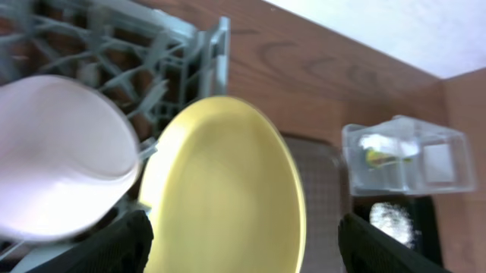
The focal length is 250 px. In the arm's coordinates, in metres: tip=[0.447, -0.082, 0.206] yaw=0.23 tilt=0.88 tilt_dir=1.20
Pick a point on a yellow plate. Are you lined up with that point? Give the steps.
Yellow plate: pixel (222, 193)
Where the gripper would land if lowered straight down: (138, 205)
Gap right in the picture ≈ 0.049 m
Gap up in the picture ≈ 0.012 m
Picture right, in the arm's axes = (cos(yaw), sin(yaw)) = (cos(0.23), sin(0.23)) = (0.974, 0.228)
Picture up, in the arm's axes = (-sin(yaw), cos(yaw)) = (-0.228, 0.974)
Move = gap right * picture right + gap up * picture up = 0.049 * (0.974, 0.228) + 0.012 * (-0.228, 0.974) = (0.045, 0.023) m
Target = tip + move = (0.447, -0.082) + (0.045, 0.023) = (0.492, -0.059) m
Length of the move = sqrt(0.045^2 + 0.023^2) = 0.051 m
Lined up (within 0.02 m)? 0.051 >= 0.02, so no
